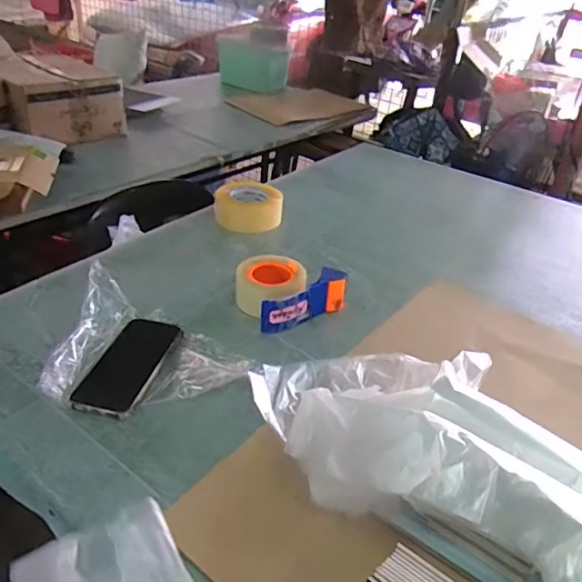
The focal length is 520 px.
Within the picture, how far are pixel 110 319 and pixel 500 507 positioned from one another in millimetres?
542

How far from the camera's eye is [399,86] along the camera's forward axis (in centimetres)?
264.9

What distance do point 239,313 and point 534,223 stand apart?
80.4 cm

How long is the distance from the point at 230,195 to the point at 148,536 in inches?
29.18

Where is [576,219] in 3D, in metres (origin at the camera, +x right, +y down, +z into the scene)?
(0.688, -0.172, 1.244)

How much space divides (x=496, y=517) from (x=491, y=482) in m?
0.04

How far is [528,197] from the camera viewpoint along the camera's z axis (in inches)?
55.51

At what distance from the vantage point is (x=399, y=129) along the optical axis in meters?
2.37

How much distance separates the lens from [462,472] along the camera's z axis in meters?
0.43

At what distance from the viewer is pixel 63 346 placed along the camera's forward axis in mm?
677

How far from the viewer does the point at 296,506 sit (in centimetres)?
54.0

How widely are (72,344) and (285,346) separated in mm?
287

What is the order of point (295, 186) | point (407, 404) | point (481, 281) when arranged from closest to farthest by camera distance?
point (407, 404) < point (481, 281) < point (295, 186)

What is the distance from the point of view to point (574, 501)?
0.41 meters

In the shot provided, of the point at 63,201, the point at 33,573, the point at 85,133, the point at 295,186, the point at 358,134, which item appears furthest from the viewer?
the point at 358,134

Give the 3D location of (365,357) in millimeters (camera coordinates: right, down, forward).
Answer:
(102, 92, 710)

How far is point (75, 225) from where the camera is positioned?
4.994 feet

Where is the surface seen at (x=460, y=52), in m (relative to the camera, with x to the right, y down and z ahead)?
(0.754, -1.061, 2.290)

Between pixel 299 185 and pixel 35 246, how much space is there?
0.78m

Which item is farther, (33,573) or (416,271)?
(416,271)

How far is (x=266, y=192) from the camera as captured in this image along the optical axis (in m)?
1.11

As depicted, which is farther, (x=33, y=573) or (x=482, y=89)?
(x=482, y=89)

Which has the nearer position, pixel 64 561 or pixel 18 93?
pixel 64 561
